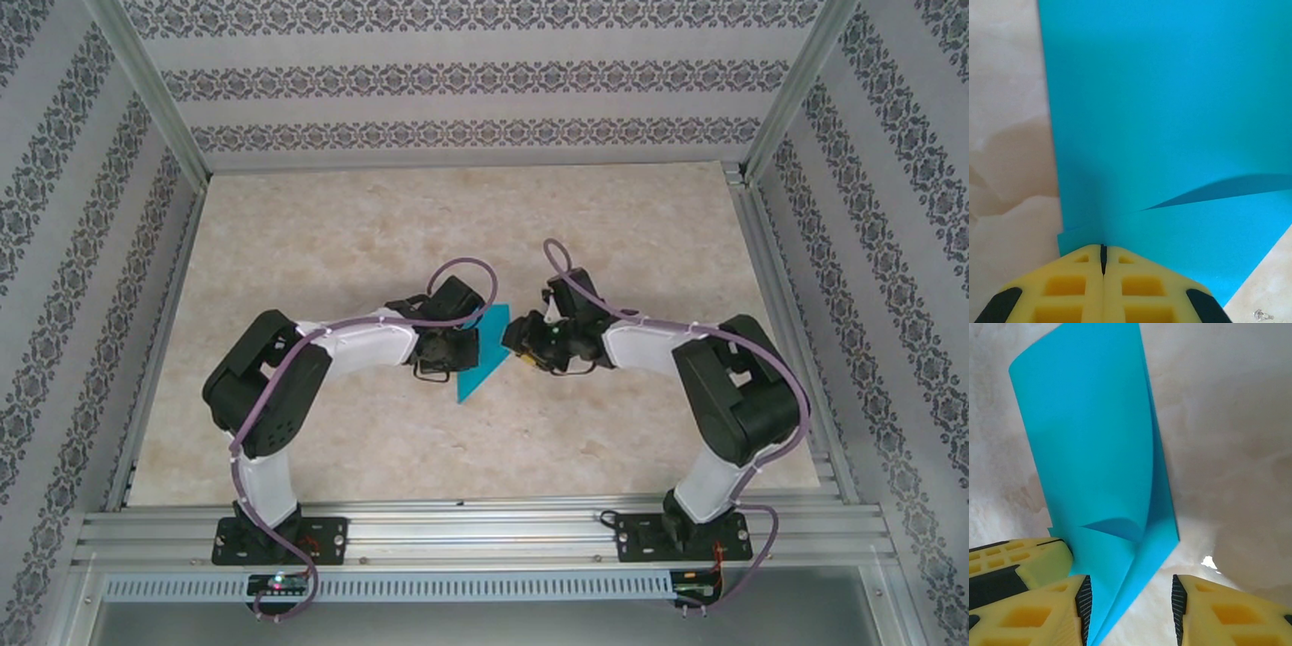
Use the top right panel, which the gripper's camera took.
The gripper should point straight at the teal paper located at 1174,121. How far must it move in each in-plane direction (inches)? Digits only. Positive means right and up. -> (1.0, 1.7)
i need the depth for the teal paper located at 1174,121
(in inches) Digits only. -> 3.8
